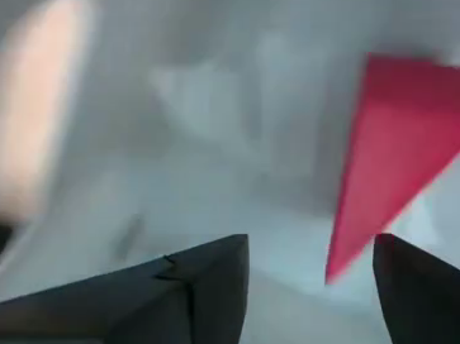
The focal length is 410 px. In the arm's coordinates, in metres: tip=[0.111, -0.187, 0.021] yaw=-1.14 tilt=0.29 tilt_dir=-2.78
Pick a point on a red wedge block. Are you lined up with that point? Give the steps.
Red wedge block: pixel (403, 152)
Where the gripper would land: (306, 181)
Gap right in the picture: about 0.020 m
Gap up in the picture: about 0.028 m
Picture right, in the arm's axes = (cos(yaw), sin(yaw)) = (cos(-1.14), sin(-1.14)) = (0.418, -0.909)
Picture up, in the arm's axes = (-sin(yaw), cos(yaw)) = (0.909, 0.418)
Move = gap right * picture right + gap up * picture up = 0.020 * (0.418, -0.909) + 0.028 * (0.909, 0.418) = (0.034, -0.006) m
Target = tip + move = (0.111, -0.187) + (0.034, -0.006) = (0.145, -0.193) m
Length of the move = sqrt(0.034^2 + (-0.006)^2) = 0.035 m
Lined up (within 0.02 m)? 0.035 >= 0.02, so no
